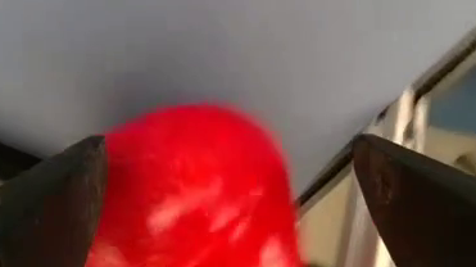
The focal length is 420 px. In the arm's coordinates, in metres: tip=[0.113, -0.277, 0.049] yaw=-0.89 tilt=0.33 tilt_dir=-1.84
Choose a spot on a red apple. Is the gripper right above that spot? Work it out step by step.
Red apple: pixel (194, 206)
Spot straight below the gripper: (189, 46)
Offset right in the picture ≈ -0.008 m
Offset up in the picture ≈ -0.023 m
Picture right, in the arm's axes = (cos(yaw), sin(yaw)) = (cos(-0.89), sin(-0.89)) = (0.629, -0.777)
Picture up, in the arm's axes = (-sin(yaw), cos(yaw)) = (0.777, 0.629)
Move = offset right · picture right + offset up · picture up = -0.008 · (0.629, -0.777) + (-0.023) · (0.777, 0.629) = (-0.023, -0.008) m
Goal = tip + move = (0.113, -0.277) + (-0.023, -0.008) = (0.090, -0.285) m
Distance to move = √((-0.023)² + (-0.008)²) = 0.024 m
Lined up (within 0.02 m)? 0.024 ≥ 0.02, so no
